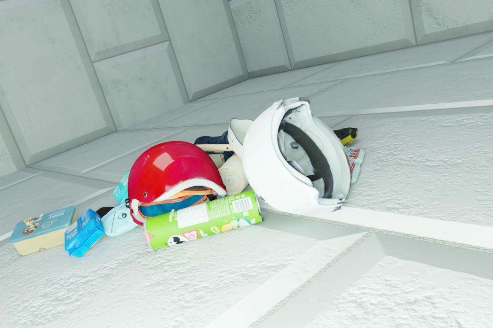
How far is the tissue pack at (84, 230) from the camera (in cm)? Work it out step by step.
Opposite edges: (66, 251), (100, 217)
Physical size ≈ 11.4 cm
Size in pixels = √((100 − 66)² + (251 − 217)²) = 48 px
Focal length ≈ 430 px
Distance = focal length × physical size / size in pixels = 430 × 11.4 / 48 = 102.1 cm
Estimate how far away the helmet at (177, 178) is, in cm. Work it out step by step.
Opposite edges: (127, 201), (218, 169)
Physical size ≈ 20.7 cm
Size in pixels = √((218 − 127)² + (201 − 169)²) = 96 px
Distance = focal length × physical size / size in pixels = 430 × 20.7 / 96 = 92.7 cm
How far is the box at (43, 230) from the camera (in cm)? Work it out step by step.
Opposite edges: (9, 238), (78, 217)
Physical size ≈ 18.8 cm
Size in pixels = √((78 − 9)² + (238 − 217)²) = 72 px
Distance = focal length × physical size / size in pixels = 430 × 18.8 / 72 = 112.3 cm
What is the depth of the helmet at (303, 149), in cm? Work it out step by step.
Opposite edges: (296, 97), (296, 214)
Physical size ≈ 22.7 cm
Size in pixels = 214 − 97 = 117 px
Distance = focal length × physical size / size in pixels = 430 × 22.7 / 117 = 83.4 cm
